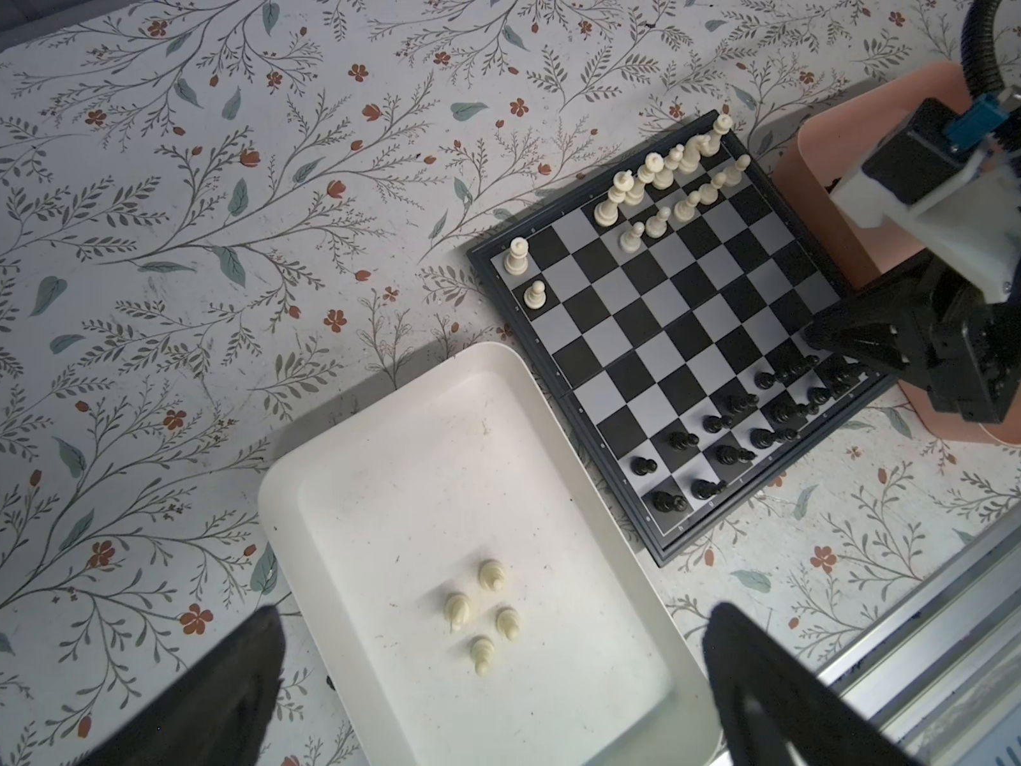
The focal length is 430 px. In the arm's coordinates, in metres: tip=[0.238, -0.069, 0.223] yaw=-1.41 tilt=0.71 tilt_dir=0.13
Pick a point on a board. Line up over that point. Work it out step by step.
Board: pixel (663, 318)
Going straight down, the gripper lands at: (480, 542)
Error right in the image ≈ 0.137 m
Error up in the image ≈ 0.149 m
Image right, in the arm's axes = (cos(yaw), sin(yaw)) = (cos(-1.41), sin(-1.41)) = (0.160, -0.987)
Image up, in the arm's axes = (-sin(yaw), cos(yaw)) = (0.987, 0.160)
Move = error right · image right + error up · image up = 0.137 · (0.160, -0.987) + 0.149 · (0.987, 0.160) = (0.169, -0.111) m
Goal = tip + move = (0.238, -0.069) + (0.169, -0.111) = (0.407, -0.180) m
Length of the move = √(0.169² + (-0.111)²) = 0.202 m
Lined up already (within 0.02 m)? 0.202 ≥ 0.02, so no
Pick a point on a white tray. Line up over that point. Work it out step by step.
White tray: pixel (543, 431)
Going straight down, the gripper lands at: (480, 542)
Error right in the image ≈ 0.044 m
Error up in the image ≈ 0.070 m
Image right, in the arm's axes = (cos(yaw), sin(yaw)) = (cos(-1.41), sin(-1.41)) = (0.160, -0.987)
Image up, in the arm's axes = (-sin(yaw), cos(yaw)) = (0.987, 0.160)
Move = error right · image right + error up · image up = 0.044 · (0.160, -0.987) + 0.070 · (0.987, 0.160) = (0.076, -0.032) m
Goal = tip + move = (0.238, -0.069) + (0.076, -0.032) = (0.314, -0.101) m
Length of the move = √(0.076² + (-0.032)²) = 0.082 m
Lined up already (within 0.02 m)? 0.082 ≥ 0.02, so no
